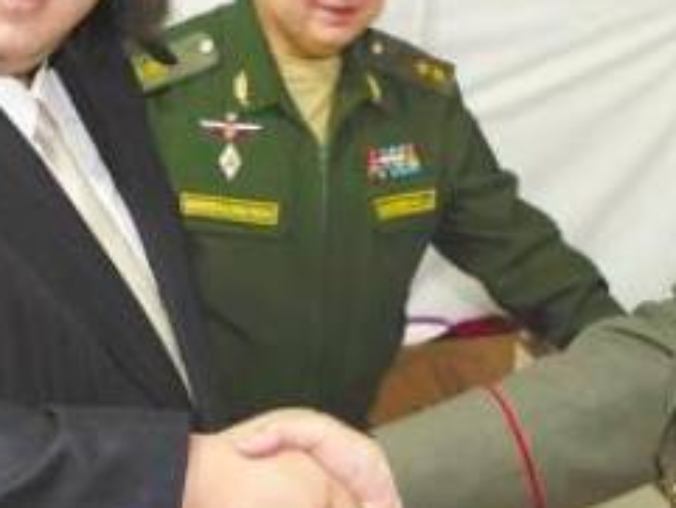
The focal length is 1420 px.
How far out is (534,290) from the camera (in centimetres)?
314

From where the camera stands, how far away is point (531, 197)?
3787mm

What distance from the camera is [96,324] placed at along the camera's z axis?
5.35 feet

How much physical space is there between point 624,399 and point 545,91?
6.38 ft

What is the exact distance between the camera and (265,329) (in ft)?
9.68

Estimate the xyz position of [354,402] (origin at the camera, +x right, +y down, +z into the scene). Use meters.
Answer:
(0.03, 0.31, 3.06)

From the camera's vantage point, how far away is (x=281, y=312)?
296 centimetres

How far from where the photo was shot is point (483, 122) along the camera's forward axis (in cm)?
373

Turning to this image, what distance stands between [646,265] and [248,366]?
1420 millimetres

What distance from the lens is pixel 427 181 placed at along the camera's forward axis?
3080 mm

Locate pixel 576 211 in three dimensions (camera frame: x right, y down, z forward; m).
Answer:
(0.64, -0.12, 3.83)

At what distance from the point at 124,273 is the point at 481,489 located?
0.53 metres

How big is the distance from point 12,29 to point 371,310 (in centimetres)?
152

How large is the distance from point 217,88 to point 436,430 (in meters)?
1.35

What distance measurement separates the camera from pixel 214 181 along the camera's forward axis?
9.76ft

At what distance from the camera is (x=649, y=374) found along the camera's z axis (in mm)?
1917

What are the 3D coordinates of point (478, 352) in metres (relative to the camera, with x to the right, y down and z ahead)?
(0.31, 0.22, 3.23)
